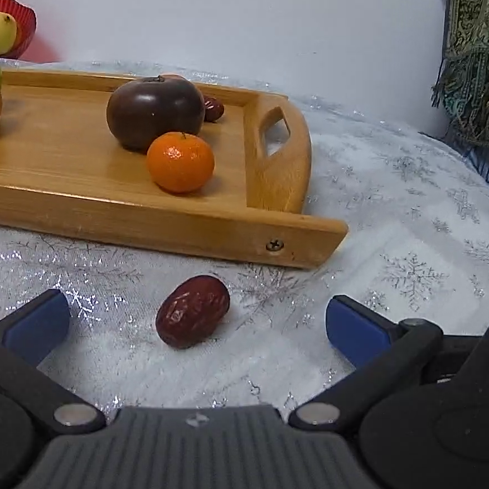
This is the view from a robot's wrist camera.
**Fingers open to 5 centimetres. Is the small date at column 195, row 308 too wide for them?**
No.

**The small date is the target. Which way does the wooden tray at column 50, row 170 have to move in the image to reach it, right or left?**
Right.

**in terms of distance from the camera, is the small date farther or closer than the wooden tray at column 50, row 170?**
Closer.

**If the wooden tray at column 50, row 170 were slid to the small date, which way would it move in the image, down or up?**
Down.

